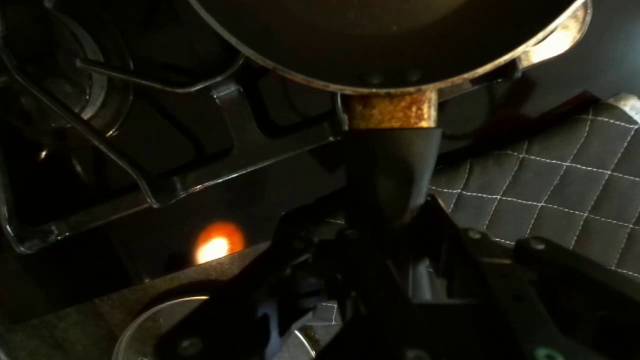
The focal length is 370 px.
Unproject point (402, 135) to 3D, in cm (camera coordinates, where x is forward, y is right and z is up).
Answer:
(15.2, 3.3, 1.9)

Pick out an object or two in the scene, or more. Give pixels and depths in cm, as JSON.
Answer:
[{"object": "single smooth black handle", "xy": [392, 165], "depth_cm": 15.3}, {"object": "mottled stone counter", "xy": [55, 325], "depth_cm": 33.6}, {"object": "black metal grate", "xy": [260, 153], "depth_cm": 24.9}]

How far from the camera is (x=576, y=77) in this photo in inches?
9.93

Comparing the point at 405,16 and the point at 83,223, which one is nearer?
the point at 405,16

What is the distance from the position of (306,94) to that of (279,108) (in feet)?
0.07

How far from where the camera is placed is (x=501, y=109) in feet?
0.85

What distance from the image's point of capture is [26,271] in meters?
0.32

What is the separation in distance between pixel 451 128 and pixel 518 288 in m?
0.19

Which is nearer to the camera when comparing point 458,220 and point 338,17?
point 338,17

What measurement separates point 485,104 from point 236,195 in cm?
19.7

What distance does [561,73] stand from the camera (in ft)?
0.83

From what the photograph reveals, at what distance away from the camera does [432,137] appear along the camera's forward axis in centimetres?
15.6

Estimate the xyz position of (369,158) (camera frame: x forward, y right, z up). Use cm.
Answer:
(15.6, 2.0, 1.0)

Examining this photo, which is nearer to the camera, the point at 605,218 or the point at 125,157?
the point at 125,157

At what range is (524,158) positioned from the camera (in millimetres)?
252

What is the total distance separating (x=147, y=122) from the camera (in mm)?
277

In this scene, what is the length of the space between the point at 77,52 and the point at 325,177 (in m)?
0.19

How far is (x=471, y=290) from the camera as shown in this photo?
10.4 cm
